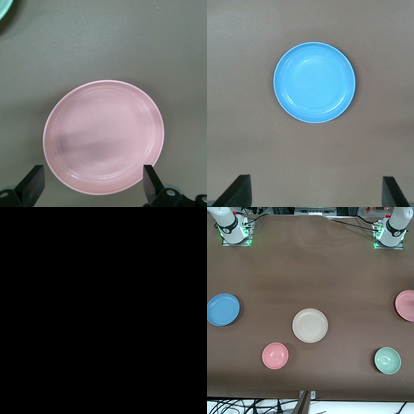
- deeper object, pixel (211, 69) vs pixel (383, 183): Pixel (211, 69)
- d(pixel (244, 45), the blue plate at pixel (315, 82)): 0.195 meters
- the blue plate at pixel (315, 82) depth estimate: 0.555 meters
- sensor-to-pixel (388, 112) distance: 0.557 meters
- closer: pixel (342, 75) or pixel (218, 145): Pixel (342, 75)
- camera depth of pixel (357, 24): 0.515 meters
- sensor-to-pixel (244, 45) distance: 0.560 meters
